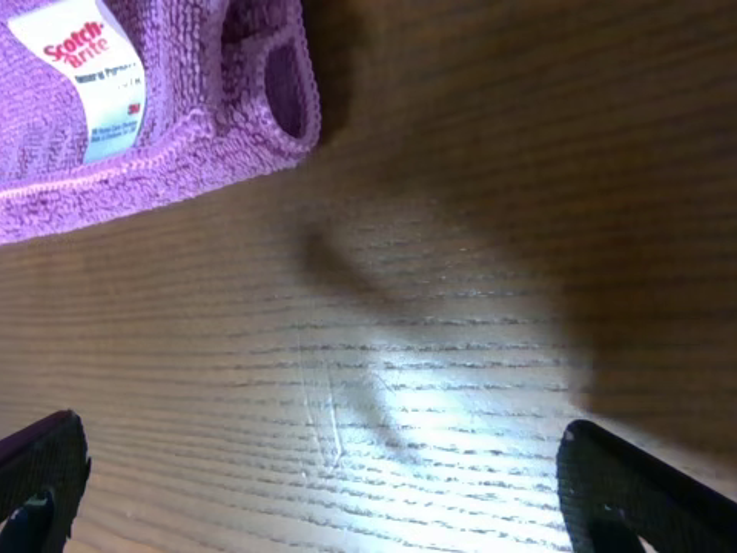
The spot at (731,191) is how far from the spot at (89,109)?
(A) 27.9 centimetres
(B) 13.5 centimetres
Answer: (B) 13.5 centimetres
Tell me the distance between the spot at (204,232) and the spot at (274,523).
(A) 18.7 centimetres
(B) 2.0 centimetres
(C) 8.9 centimetres
(D) 4.3 centimetres
Answer: (C) 8.9 centimetres
For this image, is the camera closer to the spot at (22,220) or not, when compared with the spot at (89,109)?
(A) Yes
(B) No
Answer: (B) No
